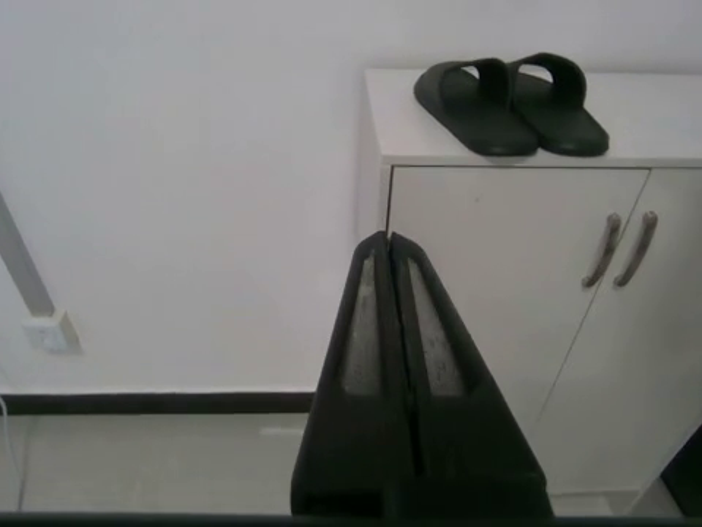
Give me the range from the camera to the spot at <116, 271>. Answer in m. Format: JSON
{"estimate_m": 0.732}
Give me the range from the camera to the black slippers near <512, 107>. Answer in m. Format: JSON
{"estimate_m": 0.449}
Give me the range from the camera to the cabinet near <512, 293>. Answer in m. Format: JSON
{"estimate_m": 0.476}
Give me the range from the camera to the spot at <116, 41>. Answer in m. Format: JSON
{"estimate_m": 0.552}
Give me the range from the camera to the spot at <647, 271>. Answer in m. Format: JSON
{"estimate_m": 0.474}
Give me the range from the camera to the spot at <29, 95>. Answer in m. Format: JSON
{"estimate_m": 0.577}
